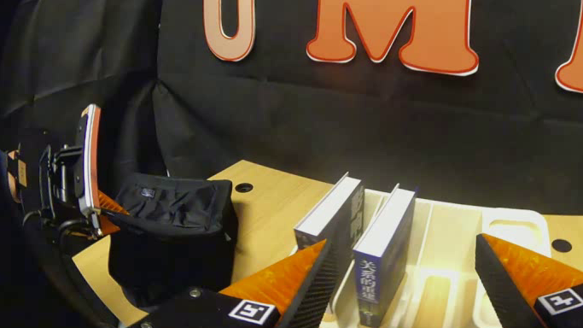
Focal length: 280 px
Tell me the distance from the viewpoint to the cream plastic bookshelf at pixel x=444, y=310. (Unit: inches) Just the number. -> 13.6
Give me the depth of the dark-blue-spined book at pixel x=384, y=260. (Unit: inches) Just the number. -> 10.0
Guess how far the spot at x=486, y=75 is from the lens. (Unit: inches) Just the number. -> 14.5
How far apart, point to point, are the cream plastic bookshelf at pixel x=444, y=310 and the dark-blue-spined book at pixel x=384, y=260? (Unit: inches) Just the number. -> 9.3
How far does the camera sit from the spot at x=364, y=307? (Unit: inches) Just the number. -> 12.4
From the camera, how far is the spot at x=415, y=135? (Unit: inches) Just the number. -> 21.1
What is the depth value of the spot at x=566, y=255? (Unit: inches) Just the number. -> 13.2
